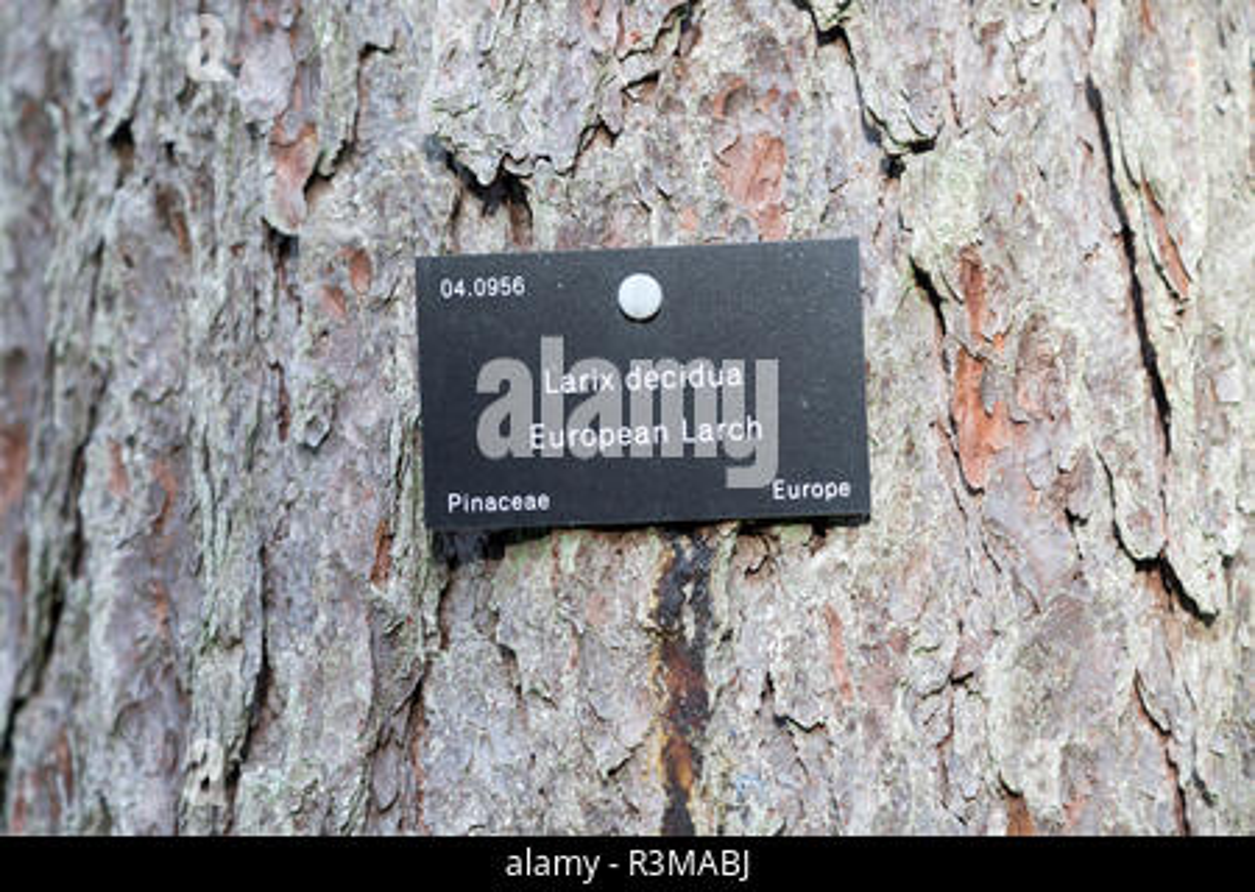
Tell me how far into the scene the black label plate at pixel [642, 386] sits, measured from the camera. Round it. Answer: 47 cm.
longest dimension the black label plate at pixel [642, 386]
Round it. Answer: 10 cm.
